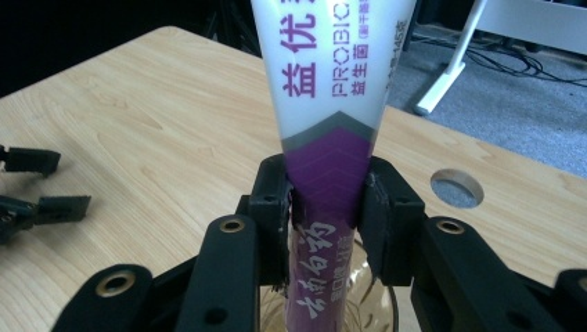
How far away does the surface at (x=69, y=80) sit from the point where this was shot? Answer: 44.5cm
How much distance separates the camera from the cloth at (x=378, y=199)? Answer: not found
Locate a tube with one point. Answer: (x=326, y=118)
